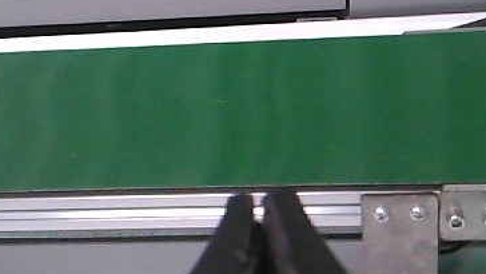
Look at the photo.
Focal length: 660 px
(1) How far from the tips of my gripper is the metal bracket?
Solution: Around 200 millimeters, I'd say.
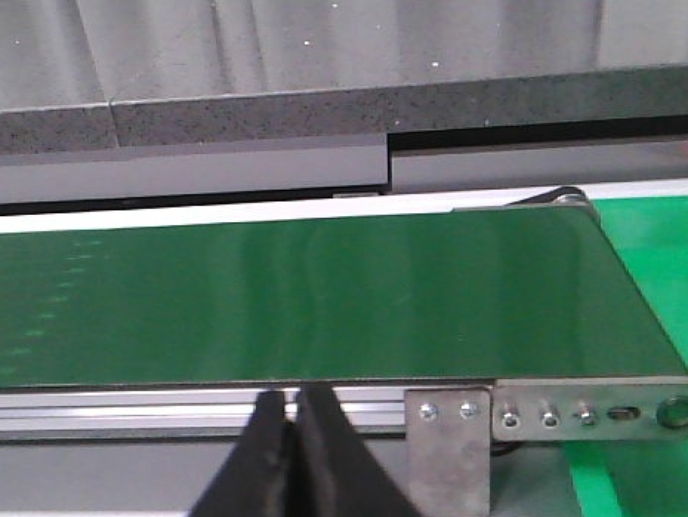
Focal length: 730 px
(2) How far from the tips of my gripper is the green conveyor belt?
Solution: Around 239 millimeters, I'd say.
